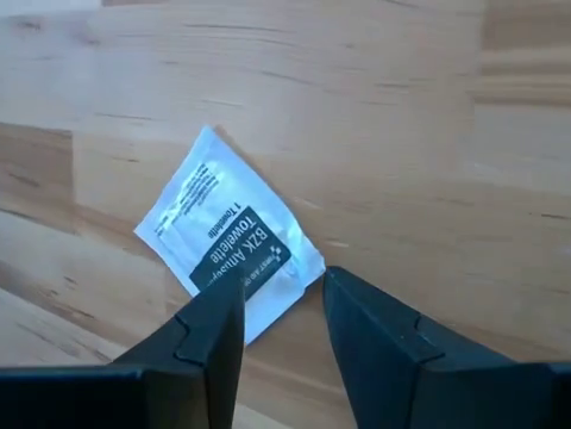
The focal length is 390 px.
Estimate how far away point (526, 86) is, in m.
0.075
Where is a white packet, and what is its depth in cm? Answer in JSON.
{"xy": [218, 227], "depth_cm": 11.7}
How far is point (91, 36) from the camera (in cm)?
12.6
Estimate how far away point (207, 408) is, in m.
0.060
